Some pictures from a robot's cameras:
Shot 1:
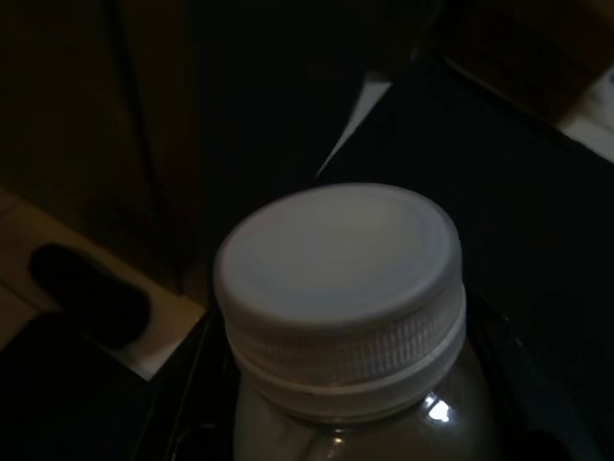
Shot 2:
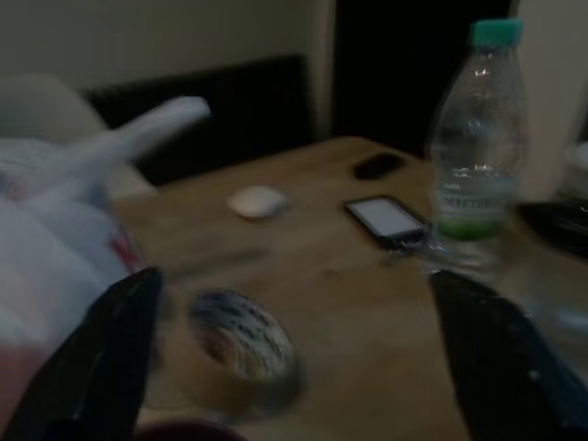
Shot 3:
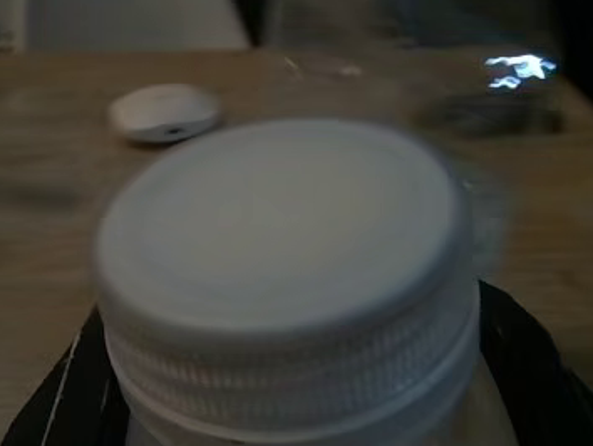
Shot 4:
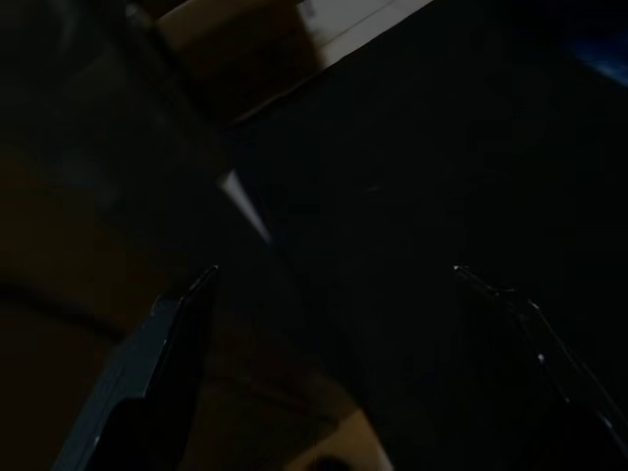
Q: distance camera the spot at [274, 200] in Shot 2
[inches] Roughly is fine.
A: 20
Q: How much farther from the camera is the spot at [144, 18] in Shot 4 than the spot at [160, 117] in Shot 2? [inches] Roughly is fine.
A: 24
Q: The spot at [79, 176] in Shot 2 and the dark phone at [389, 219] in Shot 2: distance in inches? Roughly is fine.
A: 12
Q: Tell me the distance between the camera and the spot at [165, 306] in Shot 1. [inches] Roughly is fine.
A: 27
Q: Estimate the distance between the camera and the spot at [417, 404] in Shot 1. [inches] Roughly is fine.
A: 3
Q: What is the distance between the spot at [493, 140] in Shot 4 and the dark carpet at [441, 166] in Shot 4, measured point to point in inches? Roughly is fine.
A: 5
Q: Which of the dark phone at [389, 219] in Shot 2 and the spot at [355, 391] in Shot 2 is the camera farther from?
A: dark phone at [389, 219] in Shot 2
